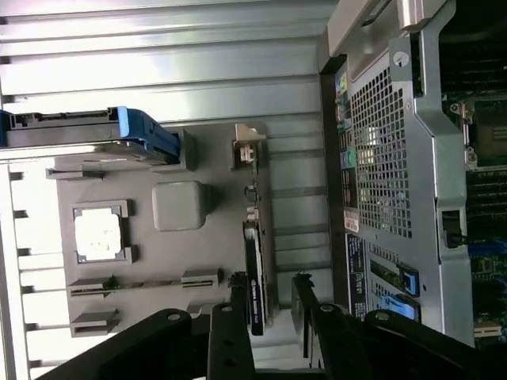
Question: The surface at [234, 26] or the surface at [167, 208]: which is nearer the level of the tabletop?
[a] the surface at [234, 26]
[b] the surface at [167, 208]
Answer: a

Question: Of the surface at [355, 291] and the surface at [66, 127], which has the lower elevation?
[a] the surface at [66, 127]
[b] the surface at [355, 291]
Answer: b

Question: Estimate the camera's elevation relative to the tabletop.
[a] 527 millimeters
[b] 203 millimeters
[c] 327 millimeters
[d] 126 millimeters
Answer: c

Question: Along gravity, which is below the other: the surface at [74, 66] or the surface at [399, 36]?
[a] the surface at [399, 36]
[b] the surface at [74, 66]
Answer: b

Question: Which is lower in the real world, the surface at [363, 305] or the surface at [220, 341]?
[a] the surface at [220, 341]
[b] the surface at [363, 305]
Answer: b

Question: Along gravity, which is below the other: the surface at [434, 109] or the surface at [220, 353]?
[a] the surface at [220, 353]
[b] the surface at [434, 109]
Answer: b

